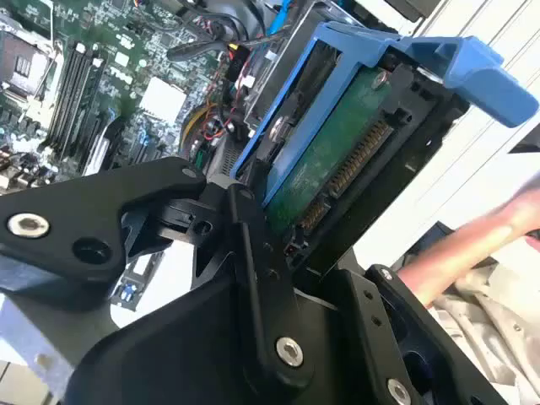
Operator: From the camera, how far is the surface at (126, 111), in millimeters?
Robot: 420 millimeters
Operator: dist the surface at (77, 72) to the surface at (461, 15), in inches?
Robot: 17.6 inches
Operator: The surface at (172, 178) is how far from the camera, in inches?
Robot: 4.1 inches
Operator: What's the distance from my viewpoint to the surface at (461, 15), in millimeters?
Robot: 377 millimeters
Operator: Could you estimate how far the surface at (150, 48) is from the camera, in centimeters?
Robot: 38.2 centimeters
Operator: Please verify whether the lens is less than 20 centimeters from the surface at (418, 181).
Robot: no
